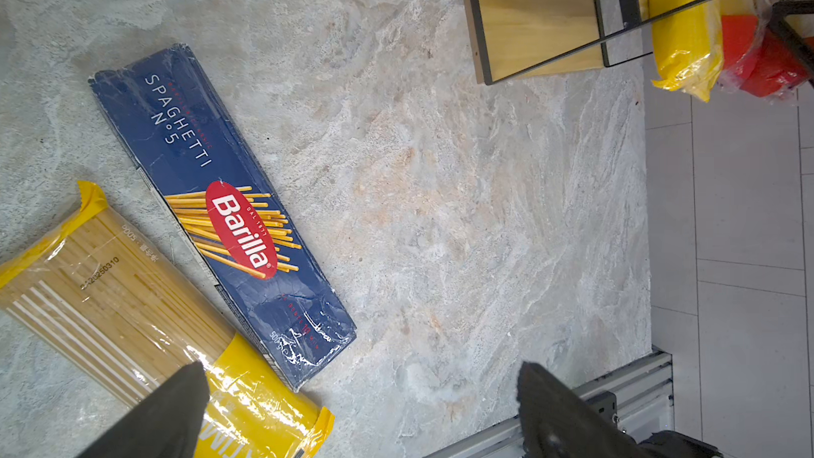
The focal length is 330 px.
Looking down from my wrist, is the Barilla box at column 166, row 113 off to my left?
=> Yes
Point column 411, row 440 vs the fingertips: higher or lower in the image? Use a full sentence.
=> Point column 411, row 440 is lower in the image.
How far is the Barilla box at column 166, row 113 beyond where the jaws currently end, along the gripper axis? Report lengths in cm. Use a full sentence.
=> Looking down the gripper's axis, the fingertips are behind the Barilla box at column 166, row 113 by 17.8 cm.
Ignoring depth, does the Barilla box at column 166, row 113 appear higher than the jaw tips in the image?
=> Yes.
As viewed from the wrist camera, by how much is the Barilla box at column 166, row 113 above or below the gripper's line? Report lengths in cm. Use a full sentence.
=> In the gripper's own frame, the Barilla box at column 166, row 113's up/down displacement from the approach line is 1.9 cm up.
